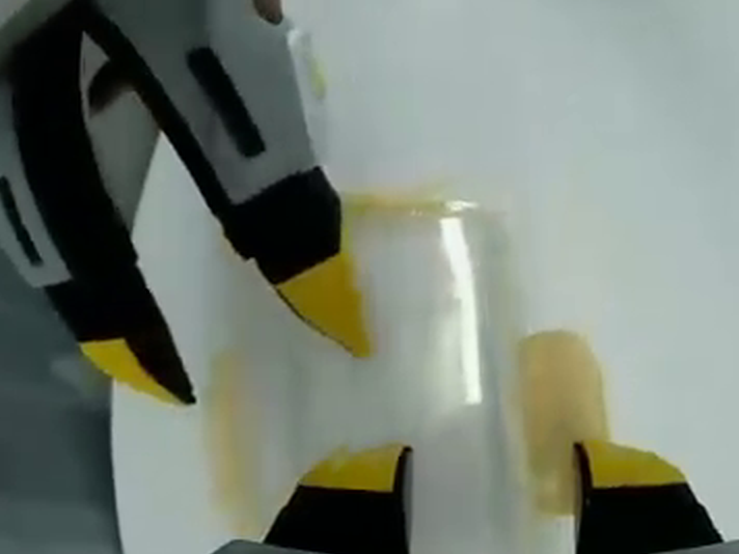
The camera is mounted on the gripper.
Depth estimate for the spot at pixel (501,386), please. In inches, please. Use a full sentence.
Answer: Relative to the camera, the spot at pixel (501,386) sits at a depth of 8.1 in.
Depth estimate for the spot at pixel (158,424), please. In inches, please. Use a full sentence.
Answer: Relative to the camera, the spot at pixel (158,424) sits at a depth of 9.4 in.
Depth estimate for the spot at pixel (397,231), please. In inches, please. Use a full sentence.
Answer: Relative to the camera, the spot at pixel (397,231) sits at a depth of 9.6 in.
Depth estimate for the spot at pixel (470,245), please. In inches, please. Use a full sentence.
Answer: Relative to the camera, the spot at pixel (470,245) sits at a depth of 9.2 in.
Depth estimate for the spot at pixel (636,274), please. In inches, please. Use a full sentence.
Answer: Relative to the camera, the spot at pixel (636,274) sits at a depth of 8.2 in.
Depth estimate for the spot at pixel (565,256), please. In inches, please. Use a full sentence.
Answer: Relative to the camera, the spot at pixel (565,256) sits at a depth of 8.6 in.
